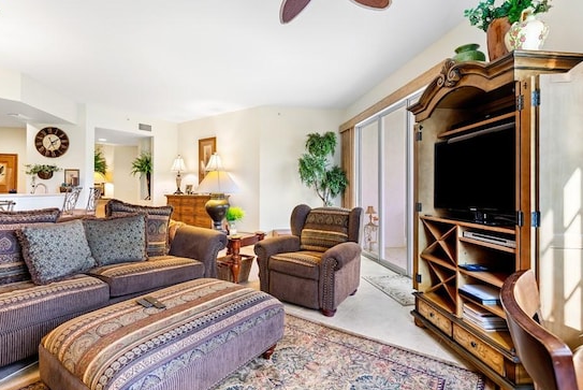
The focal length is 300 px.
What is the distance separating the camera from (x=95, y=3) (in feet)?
8.55

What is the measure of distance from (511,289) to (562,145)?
1182 millimetres

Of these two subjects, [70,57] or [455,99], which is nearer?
[455,99]

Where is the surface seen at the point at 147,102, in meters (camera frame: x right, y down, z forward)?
(-2.78, -1.78, 5.74)

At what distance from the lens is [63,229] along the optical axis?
7.36 feet

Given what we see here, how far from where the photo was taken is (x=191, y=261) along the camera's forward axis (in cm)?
274

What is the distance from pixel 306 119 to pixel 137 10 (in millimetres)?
3750

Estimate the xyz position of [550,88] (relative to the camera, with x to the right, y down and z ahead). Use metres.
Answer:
(1.26, -0.52, 1.48)

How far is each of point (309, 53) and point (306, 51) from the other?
7 cm

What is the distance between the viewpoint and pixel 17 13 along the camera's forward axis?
2.75m

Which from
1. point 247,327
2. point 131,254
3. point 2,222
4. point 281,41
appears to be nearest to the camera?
point 247,327

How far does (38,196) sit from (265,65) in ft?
13.9

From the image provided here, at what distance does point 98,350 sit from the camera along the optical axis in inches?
49.5

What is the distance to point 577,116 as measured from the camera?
4.85 feet

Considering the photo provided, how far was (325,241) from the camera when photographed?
3163 millimetres

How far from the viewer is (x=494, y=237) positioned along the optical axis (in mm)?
1799

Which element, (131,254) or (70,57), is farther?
(70,57)

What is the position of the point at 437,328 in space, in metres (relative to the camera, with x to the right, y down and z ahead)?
(1.05, 0.96, 2.18)

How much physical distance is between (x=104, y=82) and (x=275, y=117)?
2.91 meters

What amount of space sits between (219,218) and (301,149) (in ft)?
9.89

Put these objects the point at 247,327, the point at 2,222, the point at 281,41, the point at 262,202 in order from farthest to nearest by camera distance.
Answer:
the point at 262,202, the point at 281,41, the point at 2,222, the point at 247,327

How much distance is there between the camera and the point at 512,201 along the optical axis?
172 cm

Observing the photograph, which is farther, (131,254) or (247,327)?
(131,254)
